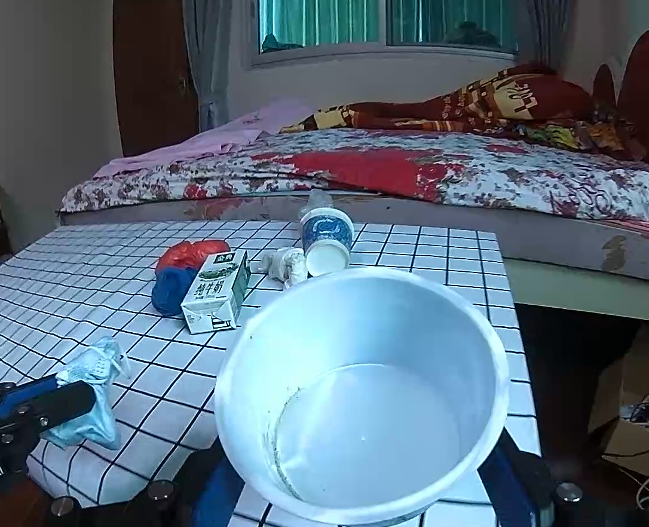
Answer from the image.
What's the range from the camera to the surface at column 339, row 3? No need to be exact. roughly 183 cm
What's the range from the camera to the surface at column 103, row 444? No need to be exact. roughly 17 cm
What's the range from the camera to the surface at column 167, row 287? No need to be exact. roughly 39 cm
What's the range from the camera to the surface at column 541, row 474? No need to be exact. roughly 7 cm
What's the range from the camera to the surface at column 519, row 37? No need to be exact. roughly 148 cm
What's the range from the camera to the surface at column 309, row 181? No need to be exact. roughly 70 cm
